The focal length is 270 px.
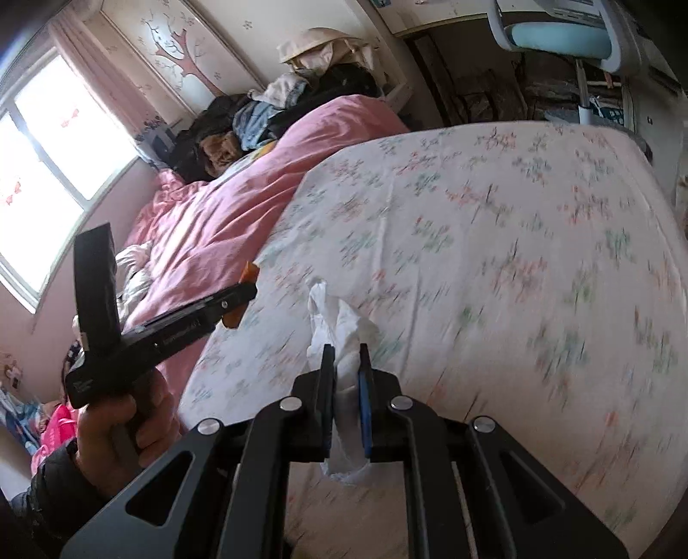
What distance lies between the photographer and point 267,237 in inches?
14.56

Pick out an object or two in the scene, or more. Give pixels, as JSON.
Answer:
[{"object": "crumpled white tissue", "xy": [344, 327]}]

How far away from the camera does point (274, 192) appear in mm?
409

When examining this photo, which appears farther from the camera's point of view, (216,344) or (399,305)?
(216,344)

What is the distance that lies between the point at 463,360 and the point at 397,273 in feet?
0.311

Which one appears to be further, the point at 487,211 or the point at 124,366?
the point at 487,211

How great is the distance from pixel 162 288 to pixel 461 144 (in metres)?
0.524

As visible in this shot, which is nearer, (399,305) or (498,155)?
(399,305)

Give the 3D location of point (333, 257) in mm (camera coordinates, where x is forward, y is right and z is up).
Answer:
(271, -10, 32)

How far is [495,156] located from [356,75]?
2.197 feet

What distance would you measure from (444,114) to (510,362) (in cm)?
116.8

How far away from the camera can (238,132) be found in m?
0.854

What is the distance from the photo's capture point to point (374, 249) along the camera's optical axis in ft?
0.813

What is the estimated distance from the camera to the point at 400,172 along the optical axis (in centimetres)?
30.1

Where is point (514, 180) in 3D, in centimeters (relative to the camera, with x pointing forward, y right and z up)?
(20.3, 16.6, 10.5)

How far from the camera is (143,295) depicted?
488 mm

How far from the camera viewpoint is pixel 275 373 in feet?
0.726

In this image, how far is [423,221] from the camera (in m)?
0.237
